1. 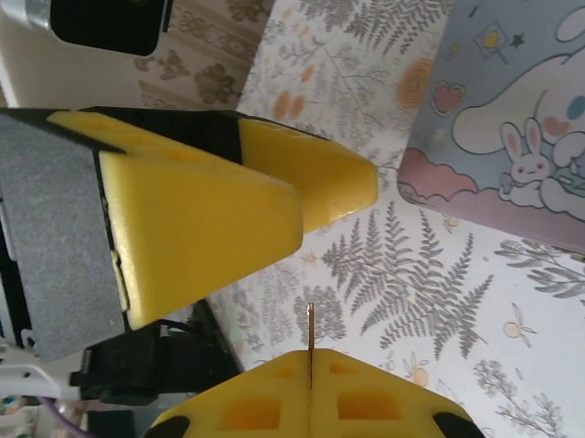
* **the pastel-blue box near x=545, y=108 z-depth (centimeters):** 13.7
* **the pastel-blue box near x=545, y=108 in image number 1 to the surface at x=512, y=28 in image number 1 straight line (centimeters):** 4.0
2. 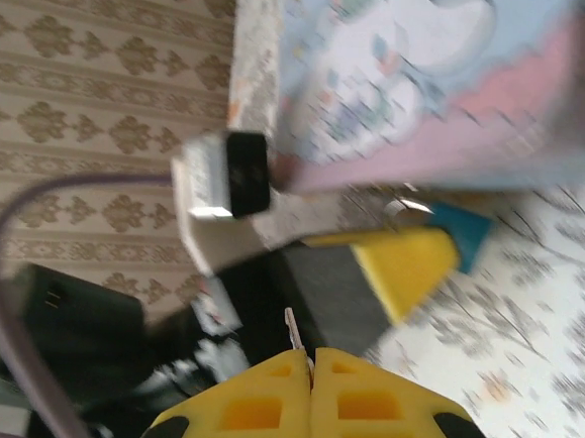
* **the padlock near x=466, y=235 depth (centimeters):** 15.4
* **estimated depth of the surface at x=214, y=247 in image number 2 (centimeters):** 18.9
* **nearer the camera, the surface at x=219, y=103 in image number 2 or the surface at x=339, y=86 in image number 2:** surface at x=339, y=86 in image number 2
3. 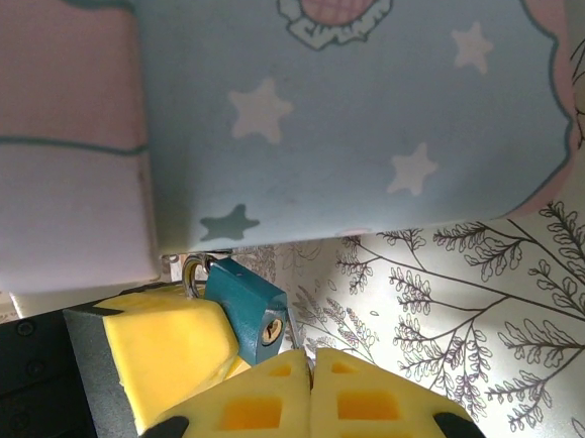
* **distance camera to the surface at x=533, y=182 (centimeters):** 6.1
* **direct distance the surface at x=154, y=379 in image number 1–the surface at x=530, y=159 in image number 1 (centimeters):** 39.4
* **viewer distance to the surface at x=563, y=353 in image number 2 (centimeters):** 14.3
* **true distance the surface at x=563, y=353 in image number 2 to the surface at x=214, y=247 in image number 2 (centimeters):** 15.0
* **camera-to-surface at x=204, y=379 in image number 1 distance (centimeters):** 43.9
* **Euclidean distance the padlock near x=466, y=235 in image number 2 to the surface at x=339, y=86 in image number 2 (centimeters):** 7.9
